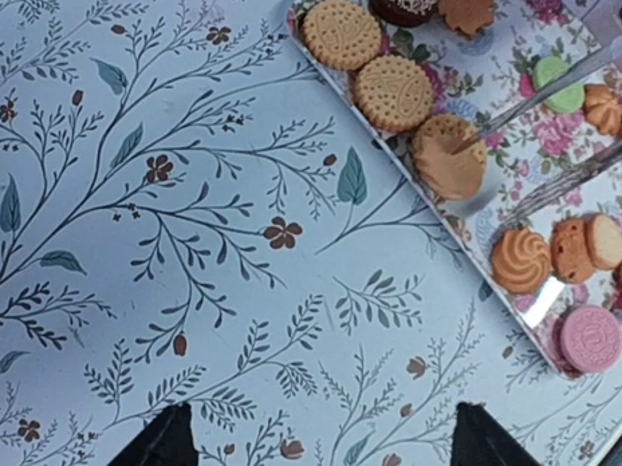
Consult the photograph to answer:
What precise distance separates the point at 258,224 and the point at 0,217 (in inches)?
5.84

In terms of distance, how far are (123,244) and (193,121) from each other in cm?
7.8

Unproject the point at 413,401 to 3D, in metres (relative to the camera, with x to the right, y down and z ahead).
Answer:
(0.056, 0.094, 0.239)

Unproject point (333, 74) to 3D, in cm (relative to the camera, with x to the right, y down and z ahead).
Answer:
(1.3, -9.3, 25.6)

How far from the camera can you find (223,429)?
22.1 centimetres

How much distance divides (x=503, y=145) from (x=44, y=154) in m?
0.277

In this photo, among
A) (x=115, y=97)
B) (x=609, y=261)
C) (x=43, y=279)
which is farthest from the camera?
(x=609, y=261)

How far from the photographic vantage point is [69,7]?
0.241 meters

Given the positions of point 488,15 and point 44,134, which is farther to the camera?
point 488,15

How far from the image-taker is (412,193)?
10.14 inches

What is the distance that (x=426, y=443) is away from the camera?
0.774 ft

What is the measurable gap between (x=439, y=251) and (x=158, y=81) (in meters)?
0.189

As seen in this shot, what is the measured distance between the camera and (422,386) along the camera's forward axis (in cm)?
24.1

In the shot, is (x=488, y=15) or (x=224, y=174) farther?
(x=488, y=15)

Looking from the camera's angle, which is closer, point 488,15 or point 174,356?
point 174,356

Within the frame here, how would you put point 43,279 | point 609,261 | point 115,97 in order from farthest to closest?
1. point 609,261
2. point 115,97
3. point 43,279

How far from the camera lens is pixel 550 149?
275 mm

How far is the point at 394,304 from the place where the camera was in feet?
0.807

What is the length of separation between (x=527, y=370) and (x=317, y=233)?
6.12 inches

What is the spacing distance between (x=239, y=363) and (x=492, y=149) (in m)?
0.196

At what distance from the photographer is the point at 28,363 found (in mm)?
208

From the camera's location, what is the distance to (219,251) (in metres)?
0.235

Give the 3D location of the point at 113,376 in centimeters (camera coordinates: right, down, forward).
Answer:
(-10.2, 7.6, 21.6)
